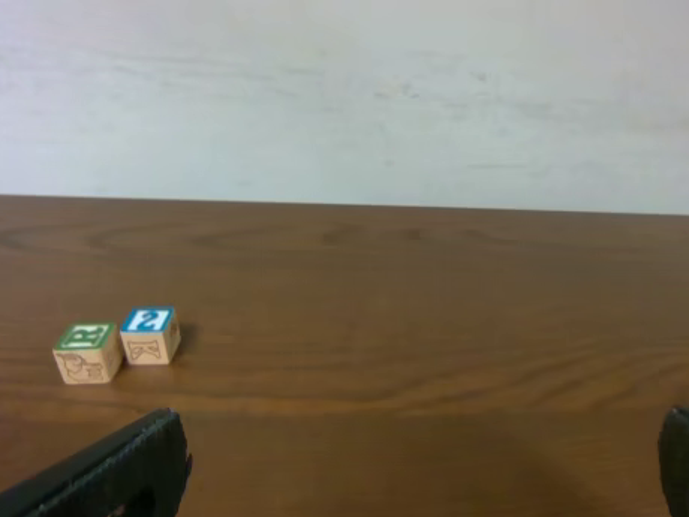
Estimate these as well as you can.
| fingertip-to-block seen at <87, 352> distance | 31.2 cm |
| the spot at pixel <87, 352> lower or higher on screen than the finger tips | higher |
